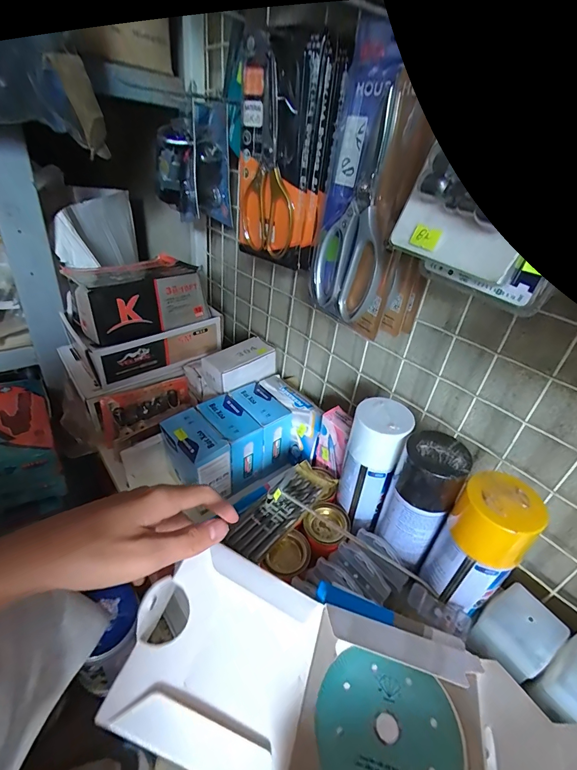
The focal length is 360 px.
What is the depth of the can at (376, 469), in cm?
42.6
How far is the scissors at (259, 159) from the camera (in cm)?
42.9
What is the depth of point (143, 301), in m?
0.569
